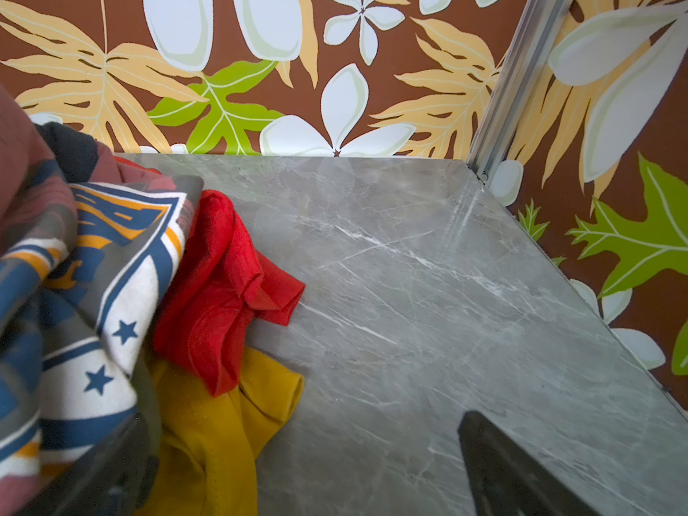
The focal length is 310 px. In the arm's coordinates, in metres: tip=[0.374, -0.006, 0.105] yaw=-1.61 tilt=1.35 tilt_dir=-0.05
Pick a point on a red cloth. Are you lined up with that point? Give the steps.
Red cloth: pixel (217, 302)
Spot straight below the gripper: (292, 515)
Error right in the picture ≈ -0.040 m
Error up in the picture ≈ 0.070 m
Picture right, in the arm's axes = (cos(yaw), sin(yaw)) = (cos(-1.61), sin(-1.61)) = (-0.039, -0.999)
Picture up, in the arm's axes = (-sin(yaw), cos(yaw)) = (0.999, -0.039)
Move = error right * picture right + error up * picture up = -0.040 * (-0.039, -0.999) + 0.070 * (0.999, -0.039) = (0.071, 0.037) m
Target = tip + move = (0.374, -0.006) + (0.071, 0.037) = (0.445, 0.031) m
Length of the move = sqrt(0.071^2 + 0.037^2) = 0.080 m
Lined up (within 0.02 m)? 0.080 >= 0.02, so no
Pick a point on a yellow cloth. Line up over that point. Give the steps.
Yellow cloth: pixel (213, 433)
Spot straight below the gripper: (292, 515)
Error right in the picture ≈ -0.036 m
Error up in the picture ≈ 0.020 m
Picture right, in the arm's axes = (cos(yaw), sin(yaw)) = (cos(-1.61), sin(-1.61)) = (-0.039, -0.999)
Picture up, in the arm's axes = (-sin(yaw), cos(yaw)) = (0.999, -0.039)
Move = error right * picture right + error up * picture up = -0.036 * (-0.039, -0.999) + 0.020 * (0.999, -0.039) = (0.021, 0.035) m
Target = tip + move = (0.374, -0.006) + (0.021, 0.035) = (0.395, 0.029) m
Length of the move = sqrt(0.021^2 + 0.035^2) = 0.041 m
Already lined up (within 0.02 m)? 0.041 >= 0.02, so no
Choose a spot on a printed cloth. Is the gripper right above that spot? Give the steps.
Printed cloth: pixel (69, 321)
Spot straight below the gripper: (292, 515)
Error right in the picture ≈ -0.071 m
Error up in the picture ≈ 0.021 m
Picture right, in the arm's axes = (cos(yaw), sin(yaw)) = (cos(-1.61), sin(-1.61)) = (-0.039, -0.999)
Picture up, in the arm's axes = (-sin(yaw), cos(yaw)) = (0.999, -0.039)
Move = error right * picture right + error up * picture up = -0.071 * (-0.039, -0.999) + 0.021 * (0.999, -0.039) = (0.024, 0.070) m
Target = tip + move = (0.374, -0.006) + (0.024, 0.070) = (0.398, 0.064) m
Length of the move = sqrt(0.024^2 + 0.070^2) = 0.074 m
Lined up (within 0.02 m)? 0.074 >= 0.02, so no
